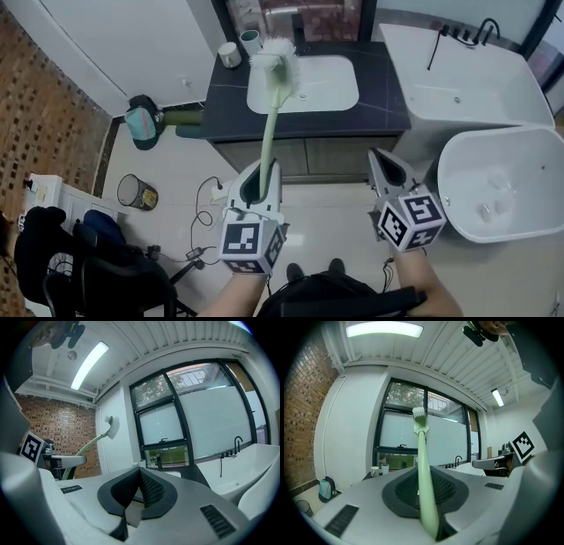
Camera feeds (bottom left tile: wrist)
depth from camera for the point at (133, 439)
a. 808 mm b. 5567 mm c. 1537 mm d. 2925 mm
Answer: c.
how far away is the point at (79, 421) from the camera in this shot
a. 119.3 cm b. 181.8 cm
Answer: b.
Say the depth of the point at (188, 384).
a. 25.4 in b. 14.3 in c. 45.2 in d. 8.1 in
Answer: c.
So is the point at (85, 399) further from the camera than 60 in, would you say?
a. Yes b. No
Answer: a.
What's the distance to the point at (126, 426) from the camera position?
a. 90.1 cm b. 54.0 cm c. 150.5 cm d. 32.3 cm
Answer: c.
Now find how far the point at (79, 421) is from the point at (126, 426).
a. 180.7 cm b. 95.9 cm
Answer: a.
